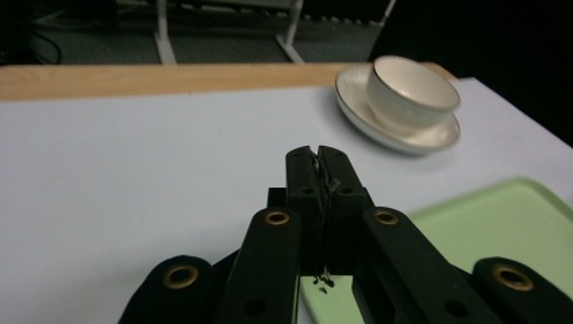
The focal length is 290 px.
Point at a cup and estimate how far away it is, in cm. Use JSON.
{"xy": [420, 87], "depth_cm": 40.2}
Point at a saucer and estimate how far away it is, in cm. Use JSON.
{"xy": [430, 139], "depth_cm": 38.0}
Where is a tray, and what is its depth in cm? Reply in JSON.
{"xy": [508, 220], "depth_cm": 33.8}
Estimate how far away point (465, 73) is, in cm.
114.3
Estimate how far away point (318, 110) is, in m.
0.398
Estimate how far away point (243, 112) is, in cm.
35.6
